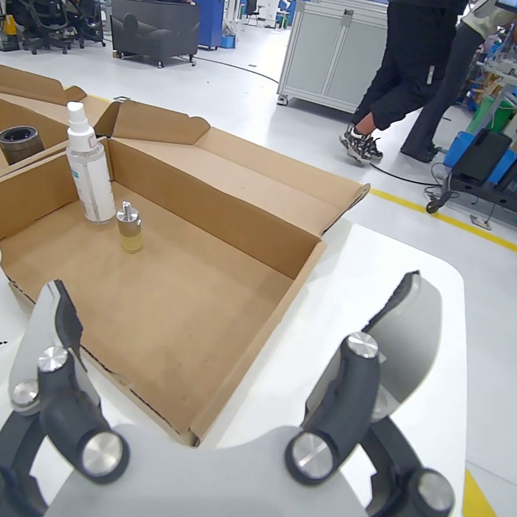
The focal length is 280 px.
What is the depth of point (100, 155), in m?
0.312
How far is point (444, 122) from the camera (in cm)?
286.8
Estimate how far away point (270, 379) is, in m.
0.255
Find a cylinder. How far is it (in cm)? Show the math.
Position in the image: (20, 141)
Endpoints: (1, 150), (38, 134)
Apparent size = √((38 − 1)² + (150 − 134)²) = 40 px
Actual size ≈ 5.2 cm
Distance from the camera = focal length × actual size / apparent size = 280 × 5.2 / 40 = 36.4 cm
